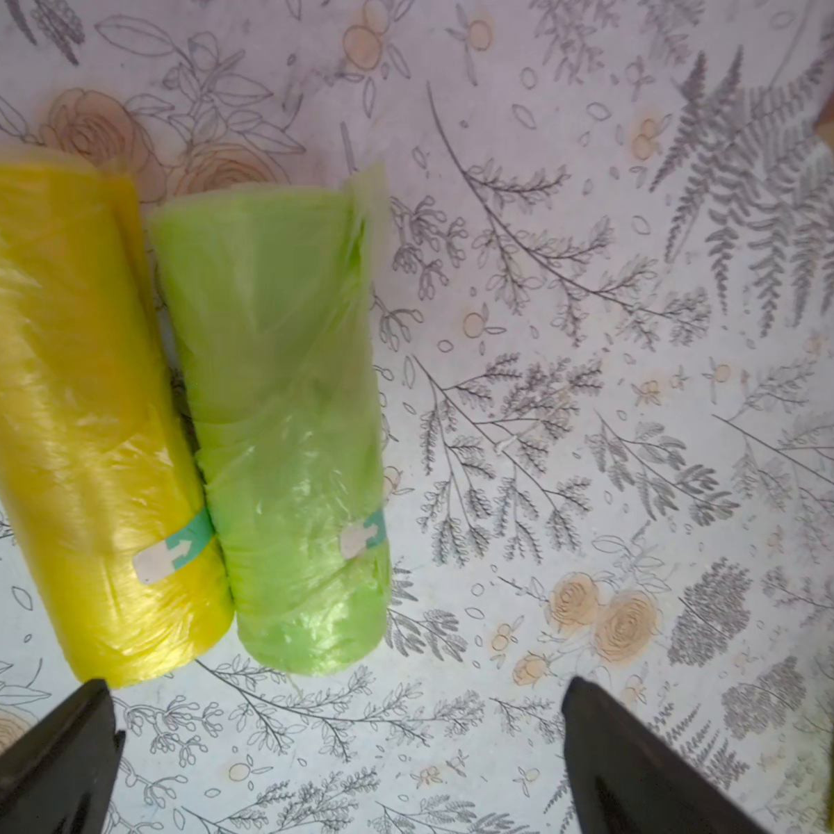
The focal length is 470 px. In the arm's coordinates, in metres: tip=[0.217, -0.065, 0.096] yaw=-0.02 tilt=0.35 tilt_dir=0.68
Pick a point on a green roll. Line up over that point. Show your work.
Green roll: at (281, 425)
Where the gripper would land: (310, 585)
Offset right in the picture ≈ -0.007 m
Offset up in the picture ≈ 0.044 m
Picture right, in the arm's axes = (cos(yaw), sin(yaw)) = (cos(-0.02), sin(-0.02)) = (1.000, -0.020)
Picture up, in the arm's axes = (-sin(yaw), cos(yaw)) = (0.020, 1.000)
Move = offset right × picture right + offset up × picture up = -0.007 × (1.000, -0.020) + 0.044 × (0.020, 1.000) = (-0.006, 0.044) m
New position = tip + move = (0.217, -0.065) + (-0.006, 0.044) = (0.211, -0.021) m
Length of the move = √((-0.006)² + 0.044²) = 0.044 m
Lined up before the move (within 0.02 m)? 0.044 ≥ 0.02, so no
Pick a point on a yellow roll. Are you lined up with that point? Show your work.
Yellow roll: at (58, 411)
Where the gripper would land: (310, 585)
Offset right in the picture ≈ -0.058 m
Offset up in the picture ≈ 0.050 m
Picture right, in the arm's axes = (cos(yaw), sin(yaw)) = (cos(-0.02), sin(-0.02)) = (1.000, -0.020)
Picture up, in the arm's axes = (-sin(yaw), cos(yaw)) = (0.020, 1.000)
Move = offset right × picture right + offset up × picture up = -0.058 × (1.000, -0.020) + 0.050 × (0.020, 1.000) = (-0.057, 0.051) m
New position = tip + move = (0.217, -0.065) + (-0.057, 0.051) = (0.160, -0.014) m
Length of the move = √((-0.057)² + 0.051²) = 0.076 m
Lined up (within 0.02 m)? 0.076 ≥ 0.02, so no
